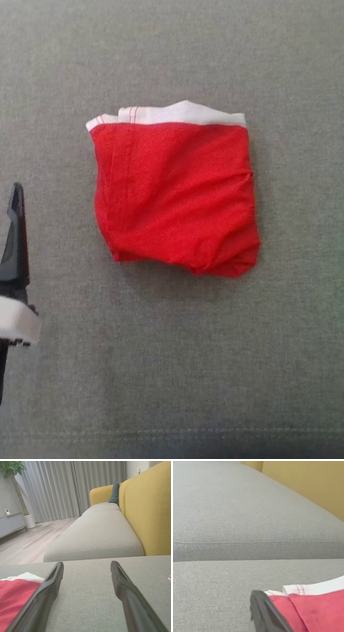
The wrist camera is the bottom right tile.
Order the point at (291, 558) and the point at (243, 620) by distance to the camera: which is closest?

The point at (243, 620)

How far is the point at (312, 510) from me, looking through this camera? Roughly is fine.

824 millimeters

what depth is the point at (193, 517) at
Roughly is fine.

638 millimeters

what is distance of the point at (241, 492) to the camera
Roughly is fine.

860 millimeters

